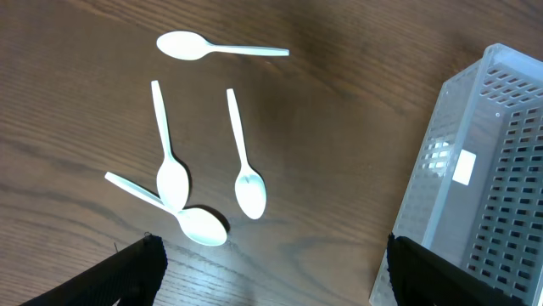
gripper has to go left to reach the white spoon handle at x=155, y=88?
A) No
B) Yes
B)
does the tool need to go right to center on the slim white plastic spoon at x=249, y=187
A) Yes
B) No
B)
Tell me how much farther the gripper must advance to line up with the slim white plastic spoon at x=249, y=187.
A) 104 millimeters
B) 222 millimeters
B)
what's the forward distance to the white spoon handle at x=155, y=88 from the fingertips along the gripper's axis
A) 528 millimeters
B) 282 millimeters
C) 151 millimeters
D) 81 millimeters
B)
